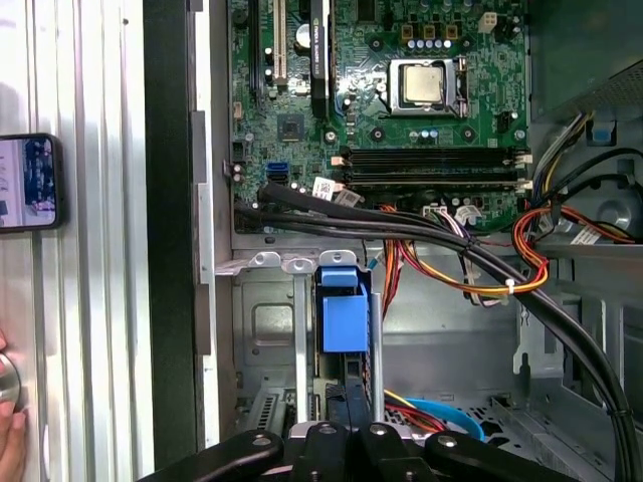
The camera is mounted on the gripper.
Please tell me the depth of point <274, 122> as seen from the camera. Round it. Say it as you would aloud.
Thirteen inches
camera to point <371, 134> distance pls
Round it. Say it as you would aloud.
Thirteen inches
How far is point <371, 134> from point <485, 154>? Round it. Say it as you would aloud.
Four inches
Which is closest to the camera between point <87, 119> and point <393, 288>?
Point <393, 288>
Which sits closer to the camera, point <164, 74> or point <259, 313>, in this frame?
Point <164, 74>
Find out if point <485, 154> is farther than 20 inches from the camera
No
